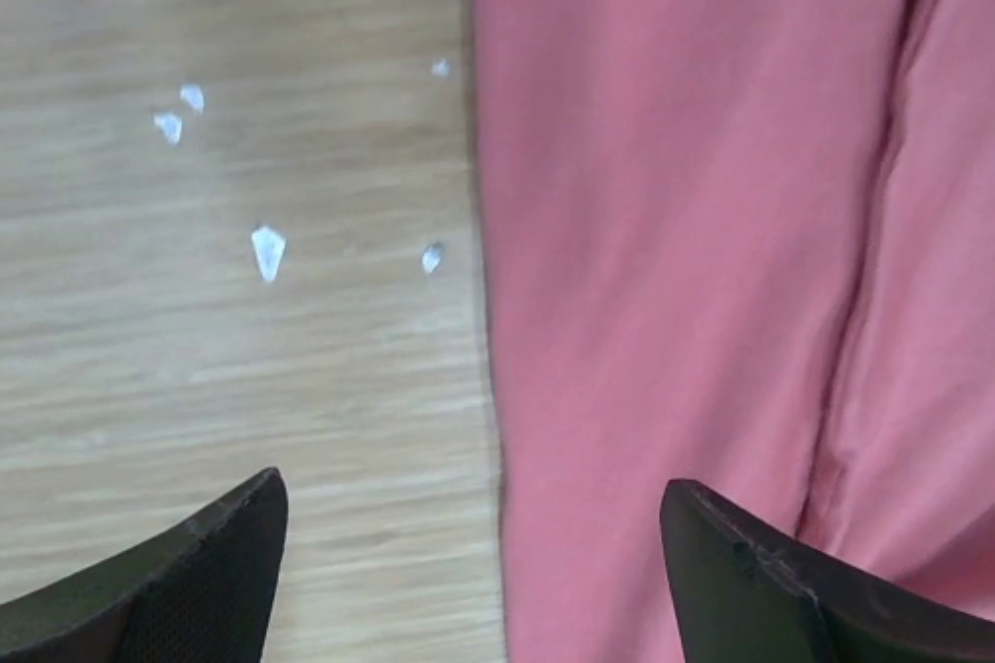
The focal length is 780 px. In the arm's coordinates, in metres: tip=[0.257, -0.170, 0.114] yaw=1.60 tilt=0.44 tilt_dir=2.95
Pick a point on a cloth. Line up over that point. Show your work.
Cloth: at (804, 162)
Going straight down, the gripper lands at: (448, 315)
Gap right in the image ≈ 0.105 m
Gap up in the image ≈ 0.046 m
Image right, in the arm's axes = (cos(yaw), sin(yaw)) = (cos(1.60), sin(1.60)) = (-0.029, 1.000)
Image up, in the arm's axes = (-sin(yaw), cos(yaw)) = (-1.000, -0.029)
Move = gap right · image right + gap up · image up = 0.105 · (-0.029, 1.000) + 0.046 · (-1.000, -0.029) = (-0.049, 0.104) m
Goal = tip + move = (0.257, -0.170) + (-0.049, 0.104) = (0.208, -0.066) m
Length of the move = √((-0.049)² + 0.104²) = 0.115 m
Lined up to begin with (within 0.02 m)? 0.115 ≥ 0.02, so no
